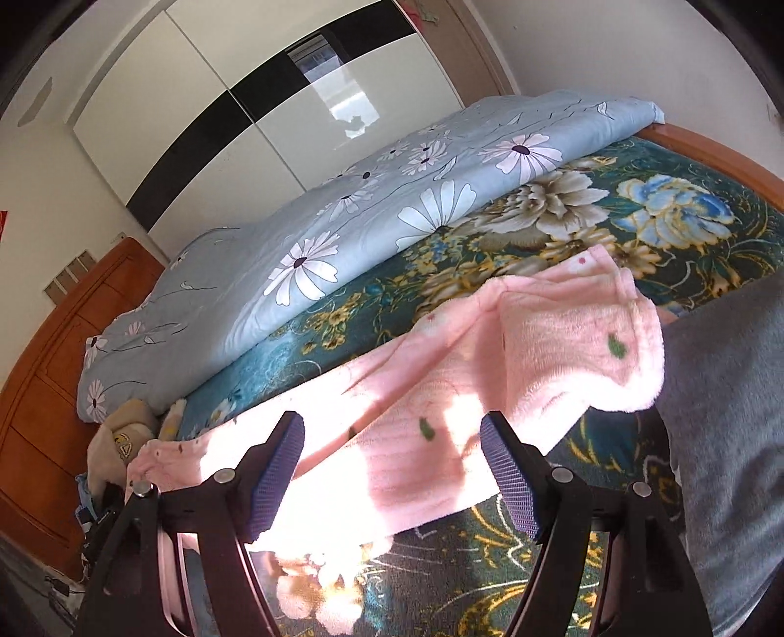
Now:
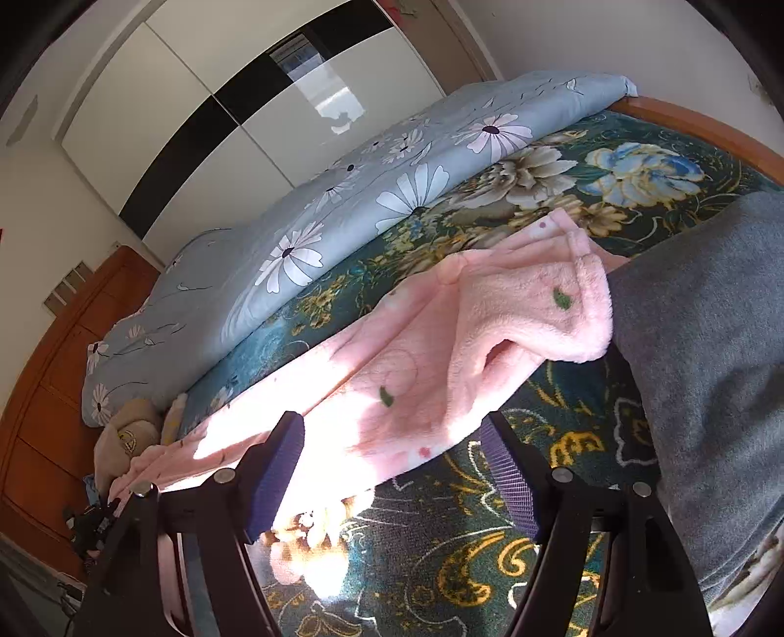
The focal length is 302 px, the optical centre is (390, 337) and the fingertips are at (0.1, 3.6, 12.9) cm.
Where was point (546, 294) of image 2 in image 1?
[600, 340]
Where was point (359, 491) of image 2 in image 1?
[379, 537]
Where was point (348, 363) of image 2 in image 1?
[380, 392]
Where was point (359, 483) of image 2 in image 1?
[380, 528]
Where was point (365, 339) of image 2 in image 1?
[400, 366]
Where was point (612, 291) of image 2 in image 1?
[665, 346]
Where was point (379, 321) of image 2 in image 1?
[415, 346]
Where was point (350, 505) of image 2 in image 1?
[368, 549]
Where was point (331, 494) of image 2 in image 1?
[349, 539]
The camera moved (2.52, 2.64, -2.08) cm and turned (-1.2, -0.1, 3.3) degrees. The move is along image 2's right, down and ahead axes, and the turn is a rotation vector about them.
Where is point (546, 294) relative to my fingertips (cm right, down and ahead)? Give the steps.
Match in image 1: (600, 340)
Lens distortion: too large to triangulate
Depth ≈ 16.7 cm
Right of the camera ≈ 9.6 cm
Down from the camera ≈ -2.7 cm
Offset = (right, down, depth) − fingertips = (9.6, -2.7, 16.7) − (0.1, 3.6, 12.9) = (9.5, -6.3, 3.8) cm
Would closing now pinch that exact spot? no
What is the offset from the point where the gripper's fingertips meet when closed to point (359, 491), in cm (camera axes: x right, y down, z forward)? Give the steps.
Match in image 1: (379, 537)
Lens distortion: too large to triangulate
Depth ≈ 22.3 cm
Right of the camera ≈ -2.5 cm
Down from the camera ≈ 12.5 cm
Offset = (right, down, depth) − fingertips = (-2.5, 12.5, 22.3) − (0.1, 3.6, 12.9) = (-2.6, 8.9, 9.4) cm
Would closing now pinch that exact spot? no
